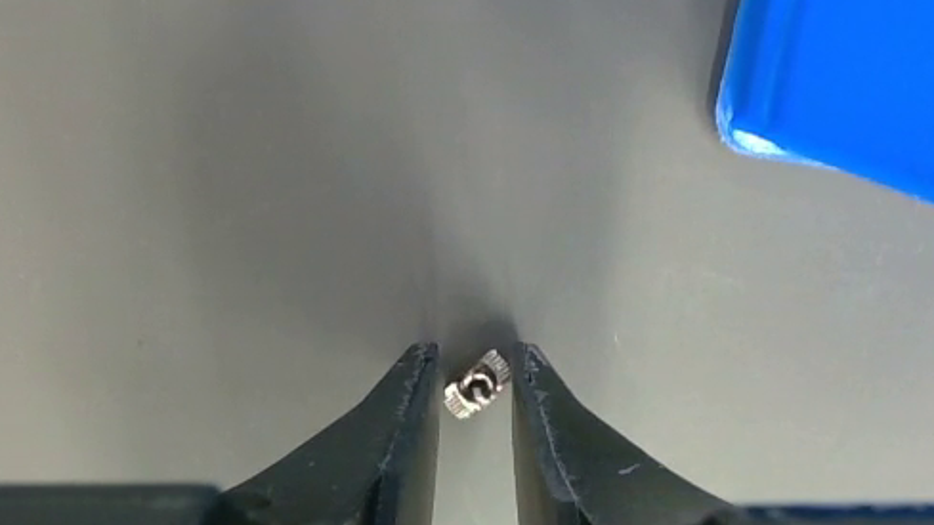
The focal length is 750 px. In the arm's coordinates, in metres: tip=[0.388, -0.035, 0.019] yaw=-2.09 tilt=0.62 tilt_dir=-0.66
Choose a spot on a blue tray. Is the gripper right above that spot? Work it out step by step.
Blue tray: at (898, 56)
Going straight down, the gripper lands at: (472, 361)
Error right in the picture ≈ 0.049 m
Error up in the picture ≈ 0.058 m
Picture right, in the arm's axes = (cos(yaw), sin(yaw)) = (cos(-2.09), sin(-2.09)) = (-0.496, -0.868)
Picture up, in the arm's axes = (-sin(yaw), cos(yaw)) = (0.868, -0.496)
Move = error right * picture right + error up * picture up = 0.049 * (-0.496, -0.868) + 0.058 * (0.868, -0.496) = (0.026, -0.071) m
Goal = tip + move = (0.388, -0.035) + (0.026, -0.071) = (0.414, -0.106) m
Length of the move = sqrt(0.026^2 + (-0.071)^2) = 0.076 m
Lined up (within 0.02 m)? 0.076 >= 0.02, so no
